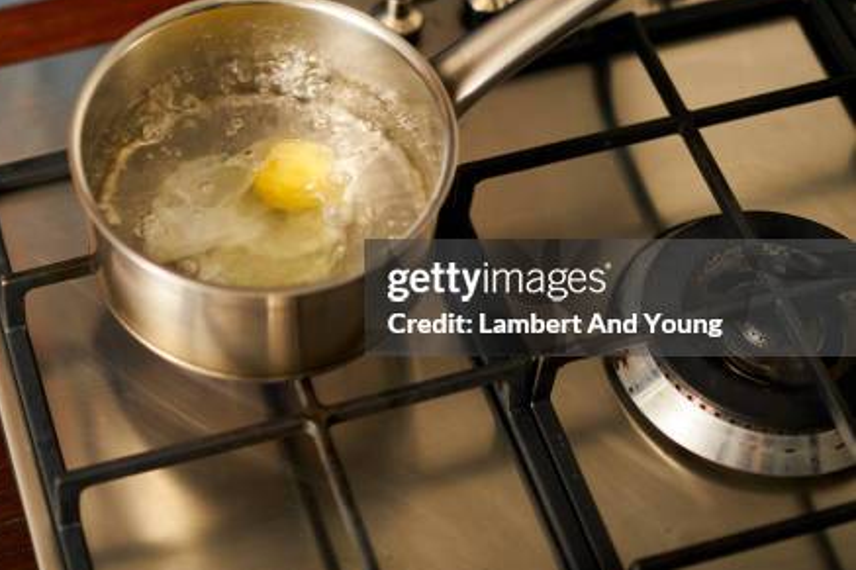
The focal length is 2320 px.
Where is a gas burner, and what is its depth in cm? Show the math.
Pixel: (745, 379)
Opposite edges: (708, 218), (762, 475)
Apparent size = sqrt((762 - 708)**2 + (475 - 218)**2) = 263 px
Actual size ~ 10.8 cm
Depth = focal length * actual size / apparent size = 2320 * 10.8 / 263 = 95.3 cm
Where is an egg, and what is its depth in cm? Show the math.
Pixel: (251, 216)
Opposite edges: (143, 228), (341, 206)
Apparent size = sqrt((341 - 143)**2 + (228 - 206)**2) = 199 px
Actual size ~ 8.3 cm
Depth = focal length * actual size / apparent size = 2320 * 8.3 / 199 = 96.8 cm
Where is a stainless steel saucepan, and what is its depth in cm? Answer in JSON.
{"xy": [351, 57], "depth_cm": 100.3}
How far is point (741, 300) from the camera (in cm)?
94.9
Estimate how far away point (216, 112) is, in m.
1.023
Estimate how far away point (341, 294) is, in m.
0.908
